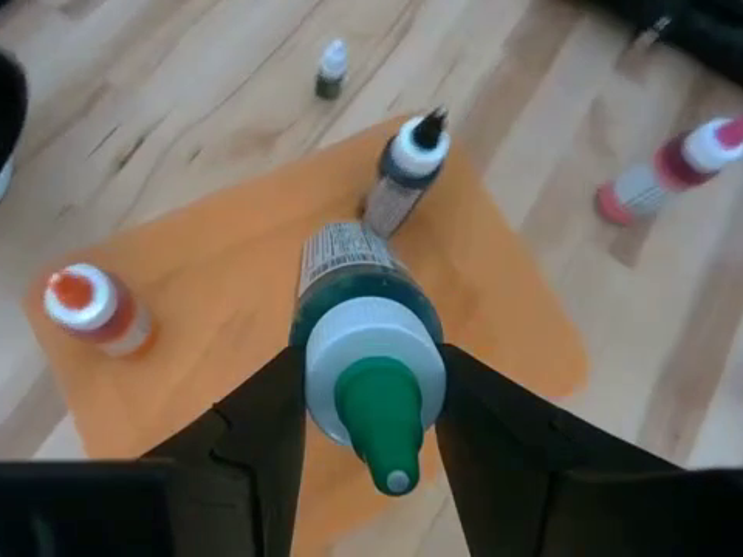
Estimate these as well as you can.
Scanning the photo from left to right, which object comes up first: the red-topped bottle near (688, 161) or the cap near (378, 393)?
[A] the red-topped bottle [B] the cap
B
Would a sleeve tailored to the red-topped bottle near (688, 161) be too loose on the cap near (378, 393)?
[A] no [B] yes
B
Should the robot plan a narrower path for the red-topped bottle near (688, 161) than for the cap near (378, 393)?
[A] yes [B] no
B
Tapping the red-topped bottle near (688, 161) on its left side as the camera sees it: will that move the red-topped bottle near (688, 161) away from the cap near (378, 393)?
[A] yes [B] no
A
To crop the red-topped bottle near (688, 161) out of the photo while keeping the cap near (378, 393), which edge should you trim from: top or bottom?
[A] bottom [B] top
B
